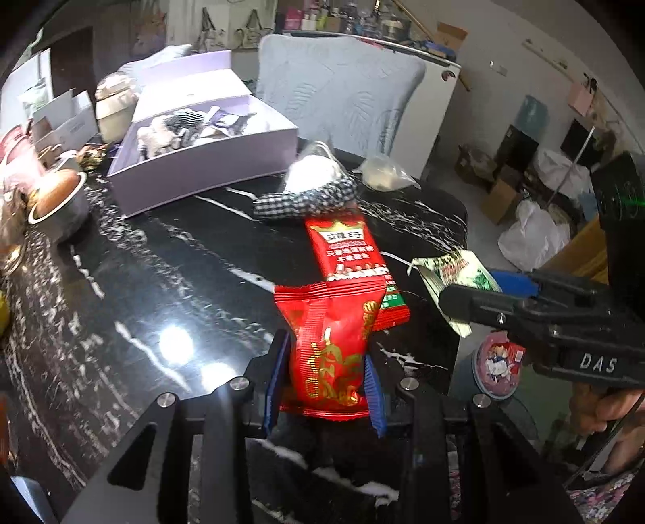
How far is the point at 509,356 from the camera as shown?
63.2 cm

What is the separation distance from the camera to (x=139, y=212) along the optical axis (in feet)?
0.71

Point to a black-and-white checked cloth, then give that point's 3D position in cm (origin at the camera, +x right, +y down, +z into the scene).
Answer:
[311,200], at (-0.9, -6.5, 21.4)

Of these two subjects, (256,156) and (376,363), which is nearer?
(376,363)

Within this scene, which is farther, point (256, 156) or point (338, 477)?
point (256, 156)

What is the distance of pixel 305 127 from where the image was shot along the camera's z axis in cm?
55.2

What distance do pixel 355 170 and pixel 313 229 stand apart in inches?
3.27

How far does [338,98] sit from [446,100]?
107.7cm

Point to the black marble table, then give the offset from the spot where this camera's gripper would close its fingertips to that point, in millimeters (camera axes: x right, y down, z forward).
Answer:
(141, 282), offset (-153, -26, 40)

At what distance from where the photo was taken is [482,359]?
642 mm

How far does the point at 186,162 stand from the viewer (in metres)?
0.21

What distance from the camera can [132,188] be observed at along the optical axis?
0.19 meters

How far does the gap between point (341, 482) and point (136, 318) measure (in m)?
0.18

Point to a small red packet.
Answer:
(329,343)

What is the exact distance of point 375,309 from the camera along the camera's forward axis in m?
0.10

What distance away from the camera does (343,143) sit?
21.53 inches

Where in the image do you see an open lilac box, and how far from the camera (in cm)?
[210, 161], 22.7 cm

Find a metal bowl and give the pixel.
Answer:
(69, 217)

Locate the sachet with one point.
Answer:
[456,278]

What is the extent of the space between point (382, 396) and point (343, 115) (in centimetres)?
61.4

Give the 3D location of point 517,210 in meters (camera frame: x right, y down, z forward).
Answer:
(1.453, -0.462, 1.363)

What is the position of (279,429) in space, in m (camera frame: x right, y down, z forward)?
(-0.025, 0.094, 0.126)

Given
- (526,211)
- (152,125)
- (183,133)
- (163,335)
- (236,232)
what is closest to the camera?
(163,335)
